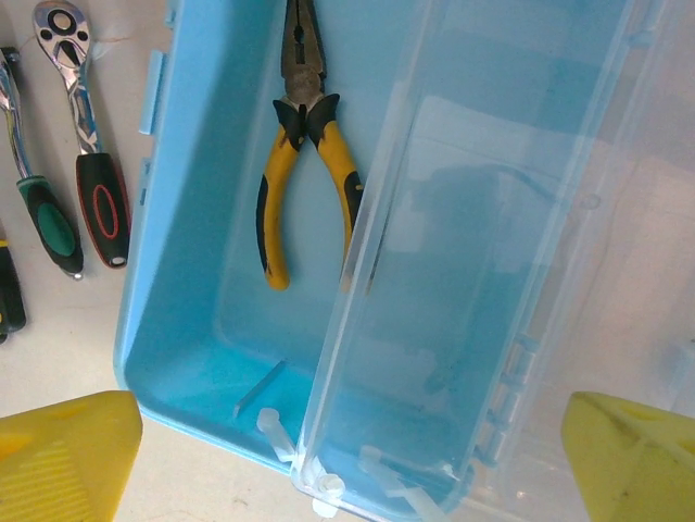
Is the case @ [163, 272] at less than 10cm from the camera?
Options: No | Yes
=> No
distance from the point at [556, 448] to the case @ [163, 272]?
Options: 21.0cm | 14.3cm
=> 21.0cm
Estimate how far from the lens the point at [589, 360] is.
Options: 4.7cm | 9.8cm | 20.5cm | 42.5cm
=> 20.5cm
What's the range from the camera to the point at [311, 159]?
Options: 22.2cm | 36.2cm
=> 22.2cm
Given 10cm, is the point at [272, 136] nearer the camera than that?
Options: Yes | No
=> No
Can you see whether the point at [204, 477] or the point at [556, 448] is farther from the camera?
Options: the point at [204, 477] | the point at [556, 448]
=> the point at [204, 477]
